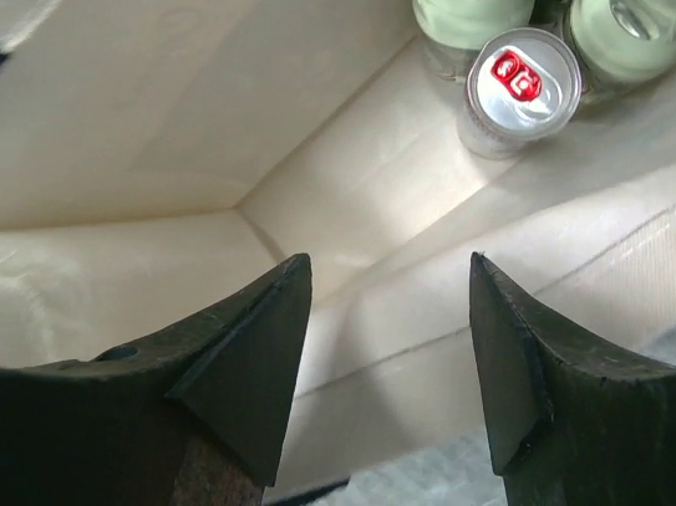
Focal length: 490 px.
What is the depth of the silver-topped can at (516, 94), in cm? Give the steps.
Physical size: about 5.0 cm
Opposite edges: (488, 42), (539, 138)
Apparent size = sqrt((539 - 488)^2 + (138 - 42)^2) = 109 px
Depth = focal length * physical size / apparent size = 490 * 5.0 / 109 = 22.5 cm
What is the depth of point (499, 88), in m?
0.225
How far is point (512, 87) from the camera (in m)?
0.224
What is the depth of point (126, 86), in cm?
19.0
